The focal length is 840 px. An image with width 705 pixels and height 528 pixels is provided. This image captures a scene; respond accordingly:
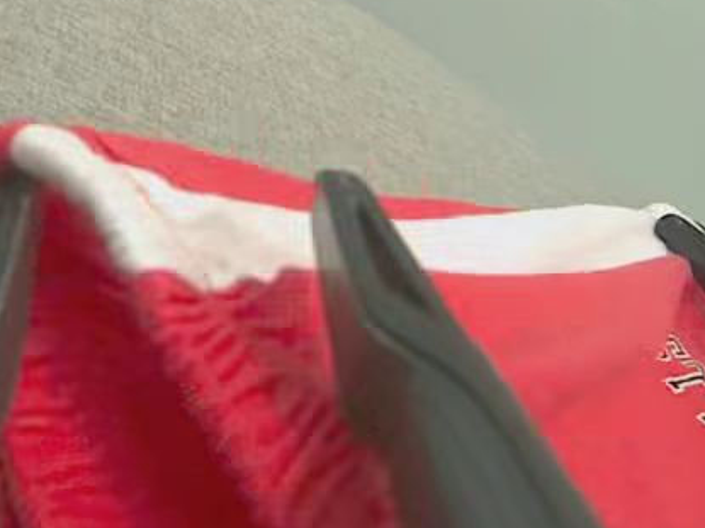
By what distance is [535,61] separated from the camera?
809mm

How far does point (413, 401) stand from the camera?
0.266 ft

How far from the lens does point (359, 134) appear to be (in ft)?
0.813

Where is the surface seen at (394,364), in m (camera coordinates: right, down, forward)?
(0.004, 0.009, 0.084)

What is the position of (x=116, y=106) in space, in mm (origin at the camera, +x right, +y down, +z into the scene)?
(-50, -34, 173)

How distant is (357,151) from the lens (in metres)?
0.240

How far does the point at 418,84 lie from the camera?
1.030ft

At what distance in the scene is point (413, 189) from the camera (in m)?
0.249

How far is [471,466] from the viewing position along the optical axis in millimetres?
75

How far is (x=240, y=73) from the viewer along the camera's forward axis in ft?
0.724

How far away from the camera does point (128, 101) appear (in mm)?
177
